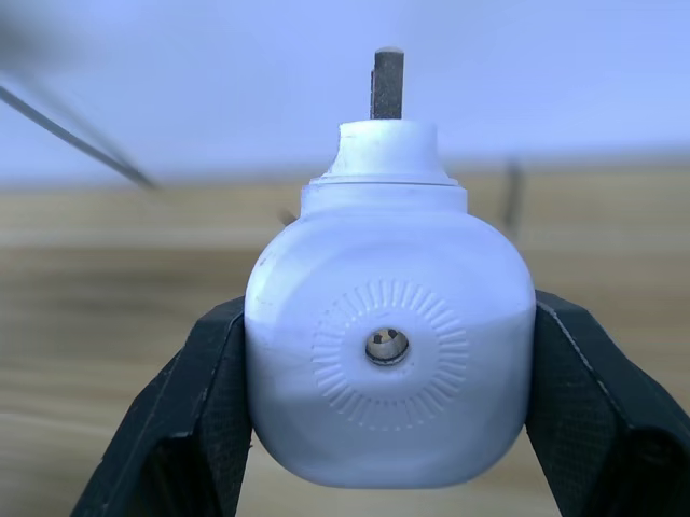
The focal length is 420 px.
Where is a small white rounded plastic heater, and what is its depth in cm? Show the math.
Pixel: (389, 302)
Edge pixels: (389, 119), (389, 487)
Apparent span = 487 − 119 = 368 px
Real span ≈ 7.1 cm
Depth = focal length × real span ÷ apparent span = 420 × 7.1 ÷ 368 = 8.1 cm
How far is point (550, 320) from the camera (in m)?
0.077
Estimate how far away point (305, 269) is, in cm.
7.7
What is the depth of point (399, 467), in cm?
8.0
